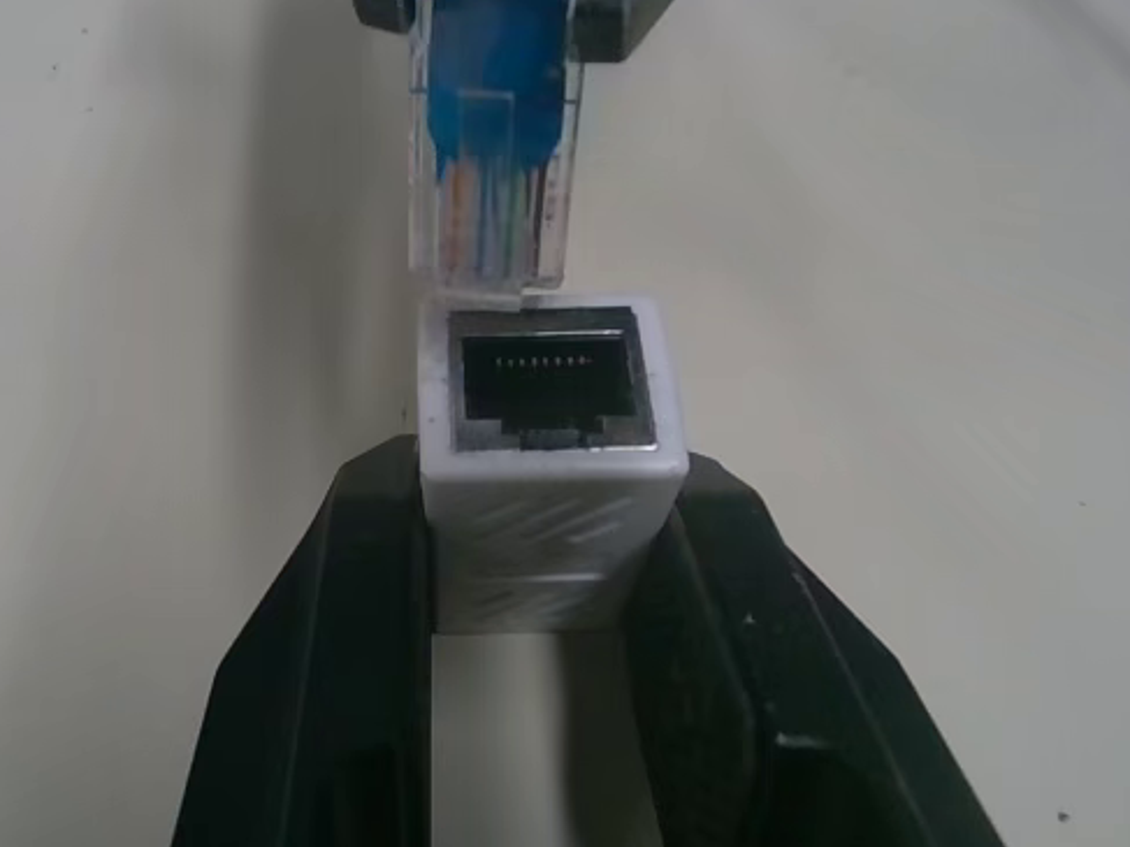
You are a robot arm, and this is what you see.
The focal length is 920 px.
Operator: How wide should I open the fingers to get around the white coupler?
Robot: 2.1 centimeters
